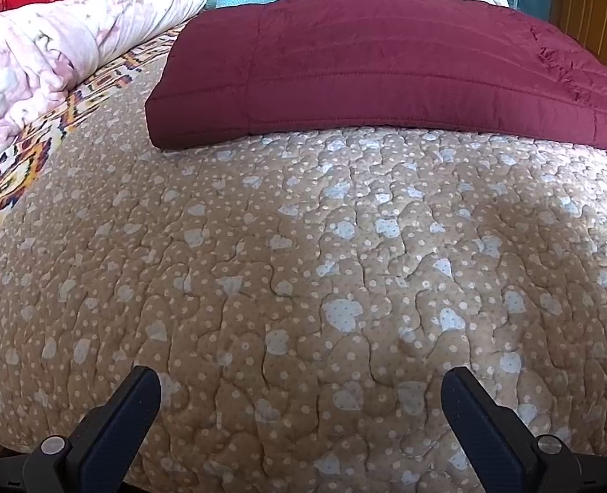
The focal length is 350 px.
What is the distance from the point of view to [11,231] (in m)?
0.252

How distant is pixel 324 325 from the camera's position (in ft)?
0.529

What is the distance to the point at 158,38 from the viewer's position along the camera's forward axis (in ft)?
2.564

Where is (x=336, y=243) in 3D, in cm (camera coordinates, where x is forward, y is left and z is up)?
(19.7, -1.8, 0.2)

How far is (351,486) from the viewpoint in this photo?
0.126 metres

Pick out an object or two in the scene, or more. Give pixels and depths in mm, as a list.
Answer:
- dark red padded jacket (395,66): 237 mm
- brown quilt (304,289): 176 mm

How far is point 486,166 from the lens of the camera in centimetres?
23.6

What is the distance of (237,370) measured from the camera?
150mm

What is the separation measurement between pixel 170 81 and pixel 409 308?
0.888 feet

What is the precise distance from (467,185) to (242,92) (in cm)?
18.2

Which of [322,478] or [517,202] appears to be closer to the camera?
[322,478]

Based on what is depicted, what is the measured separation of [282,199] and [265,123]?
0.079m

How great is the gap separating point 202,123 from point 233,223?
10.6 cm

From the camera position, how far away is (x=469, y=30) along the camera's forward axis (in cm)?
27.2

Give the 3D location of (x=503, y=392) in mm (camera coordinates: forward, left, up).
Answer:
(130, -90, -64)

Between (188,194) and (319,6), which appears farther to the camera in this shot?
(319,6)

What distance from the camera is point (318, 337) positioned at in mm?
158

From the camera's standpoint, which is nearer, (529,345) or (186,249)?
(529,345)
